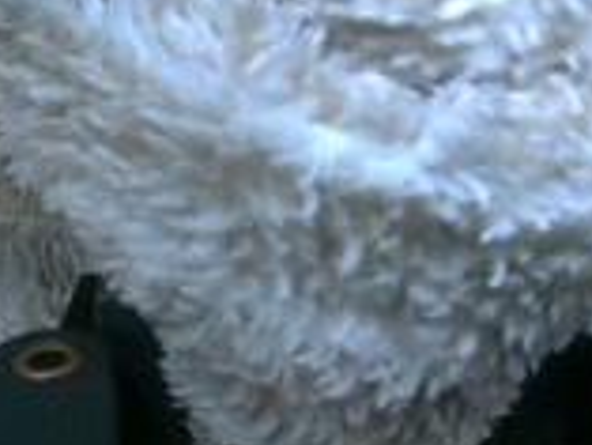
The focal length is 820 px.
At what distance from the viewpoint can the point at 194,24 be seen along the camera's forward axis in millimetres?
70

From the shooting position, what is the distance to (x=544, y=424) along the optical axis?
0.268ft

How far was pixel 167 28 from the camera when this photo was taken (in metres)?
0.07

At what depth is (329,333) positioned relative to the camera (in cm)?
6.6

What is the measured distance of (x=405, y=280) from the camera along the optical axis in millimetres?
65

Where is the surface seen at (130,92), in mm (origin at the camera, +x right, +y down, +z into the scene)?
(-14, -11, 69)

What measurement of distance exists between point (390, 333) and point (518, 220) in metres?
0.01

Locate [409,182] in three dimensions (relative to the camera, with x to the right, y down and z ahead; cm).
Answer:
(0.8, -0.3, 6.3)

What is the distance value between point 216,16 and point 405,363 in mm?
33

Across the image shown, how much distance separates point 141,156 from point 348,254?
20 mm

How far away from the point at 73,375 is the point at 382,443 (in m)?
0.03

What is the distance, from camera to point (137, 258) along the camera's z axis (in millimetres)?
70

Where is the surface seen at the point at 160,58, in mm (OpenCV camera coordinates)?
(-12, -14, 69)

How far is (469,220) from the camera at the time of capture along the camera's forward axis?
2.49 inches

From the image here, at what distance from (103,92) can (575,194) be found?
4.0 centimetres

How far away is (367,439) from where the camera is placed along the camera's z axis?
0.232 ft

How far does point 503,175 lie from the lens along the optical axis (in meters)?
0.06
